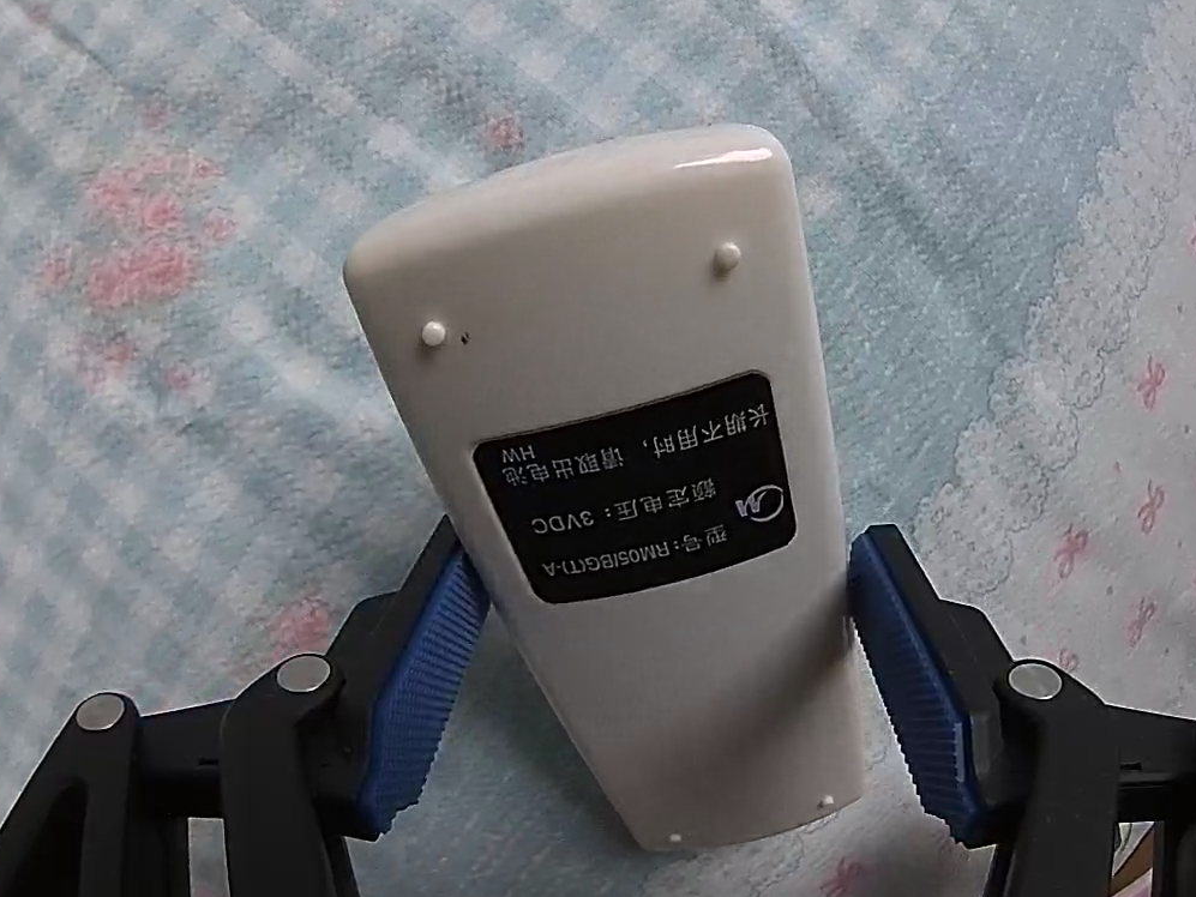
the white remote located at x=589, y=331, width 5.4 cm
Range to the white remote located at x=589, y=331? 8.8 cm
